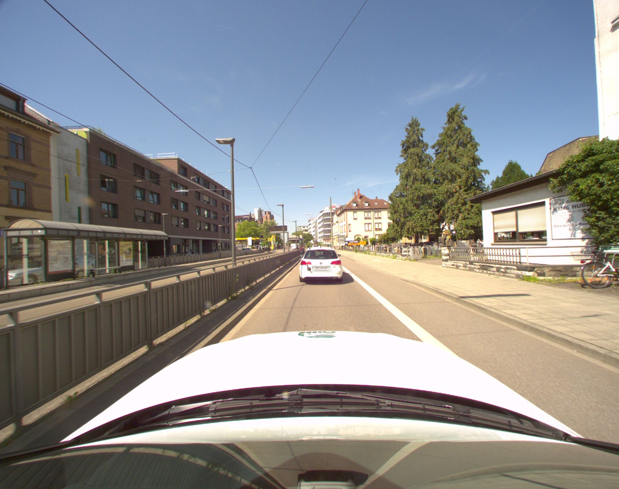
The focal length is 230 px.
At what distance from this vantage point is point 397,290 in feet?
24.3

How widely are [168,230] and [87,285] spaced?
2788 cm

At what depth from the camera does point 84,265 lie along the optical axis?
1354cm

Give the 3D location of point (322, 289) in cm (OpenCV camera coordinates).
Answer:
(29, 155, 788)

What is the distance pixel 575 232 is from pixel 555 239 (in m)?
1.10

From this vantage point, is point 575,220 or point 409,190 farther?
point 409,190

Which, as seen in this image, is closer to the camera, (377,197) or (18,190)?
(18,190)

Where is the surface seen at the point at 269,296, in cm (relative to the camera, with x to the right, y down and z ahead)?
(-131, 155, 679)

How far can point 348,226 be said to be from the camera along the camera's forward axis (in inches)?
2589

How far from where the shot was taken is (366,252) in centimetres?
3101

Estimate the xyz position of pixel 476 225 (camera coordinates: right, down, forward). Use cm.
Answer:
(870, -90, 1240)

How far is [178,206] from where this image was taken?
130 ft

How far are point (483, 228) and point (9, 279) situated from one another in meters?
22.3

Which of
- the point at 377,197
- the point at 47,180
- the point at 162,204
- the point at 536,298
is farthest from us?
the point at 377,197

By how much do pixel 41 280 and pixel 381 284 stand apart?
60.2 feet

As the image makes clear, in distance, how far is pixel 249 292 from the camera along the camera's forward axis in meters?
7.01

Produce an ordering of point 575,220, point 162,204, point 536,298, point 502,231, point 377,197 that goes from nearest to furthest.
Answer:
point 536,298
point 575,220
point 502,231
point 162,204
point 377,197

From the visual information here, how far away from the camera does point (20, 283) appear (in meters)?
12.2

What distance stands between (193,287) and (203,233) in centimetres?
4800

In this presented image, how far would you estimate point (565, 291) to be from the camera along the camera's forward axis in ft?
19.1

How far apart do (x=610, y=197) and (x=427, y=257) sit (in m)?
12.1

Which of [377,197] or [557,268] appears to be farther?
[377,197]

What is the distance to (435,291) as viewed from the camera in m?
7.08
